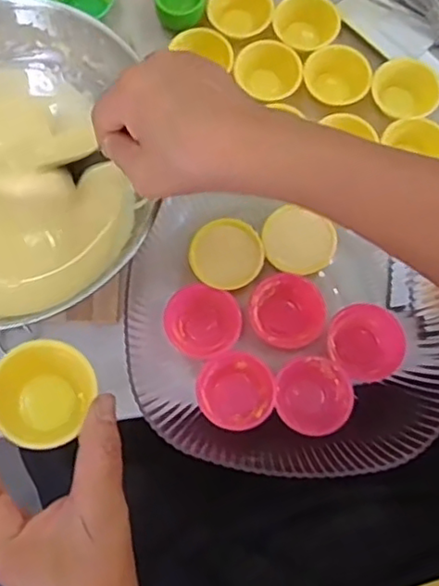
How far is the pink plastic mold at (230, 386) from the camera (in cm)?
48.1
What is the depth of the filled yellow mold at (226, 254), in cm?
50.3
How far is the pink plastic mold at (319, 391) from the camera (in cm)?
47.9
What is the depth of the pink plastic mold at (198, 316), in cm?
49.3
